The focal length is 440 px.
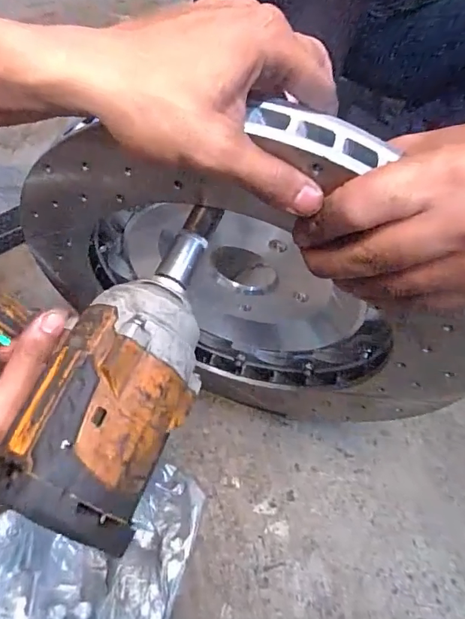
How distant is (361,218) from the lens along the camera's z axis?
0.702 feet

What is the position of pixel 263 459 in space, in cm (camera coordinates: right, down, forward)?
(3.1, 16.0, 51.2)

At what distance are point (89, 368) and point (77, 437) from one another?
0.03 metres

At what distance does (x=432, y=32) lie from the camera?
58.1cm

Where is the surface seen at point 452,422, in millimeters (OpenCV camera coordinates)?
(251, 126, 561)

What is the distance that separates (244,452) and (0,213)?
414 millimetres

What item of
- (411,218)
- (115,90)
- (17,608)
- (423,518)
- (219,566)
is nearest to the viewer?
(115,90)

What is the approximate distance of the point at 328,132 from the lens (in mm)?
224

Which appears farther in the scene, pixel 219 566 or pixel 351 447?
pixel 351 447

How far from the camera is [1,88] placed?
7.53 inches

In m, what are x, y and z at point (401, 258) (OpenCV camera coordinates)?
(0.080, -0.026, 0.221)

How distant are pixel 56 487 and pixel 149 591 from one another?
0.28 metres

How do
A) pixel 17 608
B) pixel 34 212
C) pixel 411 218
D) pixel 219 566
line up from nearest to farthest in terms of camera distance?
pixel 411 218, pixel 34 212, pixel 17 608, pixel 219 566

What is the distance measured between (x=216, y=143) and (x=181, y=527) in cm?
38.2

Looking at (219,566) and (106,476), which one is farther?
(219,566)

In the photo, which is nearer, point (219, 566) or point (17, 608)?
point (17, 608)

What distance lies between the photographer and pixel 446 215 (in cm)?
20.3

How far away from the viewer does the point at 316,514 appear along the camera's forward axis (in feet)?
1.62

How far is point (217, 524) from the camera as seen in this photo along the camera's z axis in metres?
0.47

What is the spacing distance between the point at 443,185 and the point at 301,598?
41.6cm

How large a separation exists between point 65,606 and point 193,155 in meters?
0.41

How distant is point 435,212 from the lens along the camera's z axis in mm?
205

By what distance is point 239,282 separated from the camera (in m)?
0.42
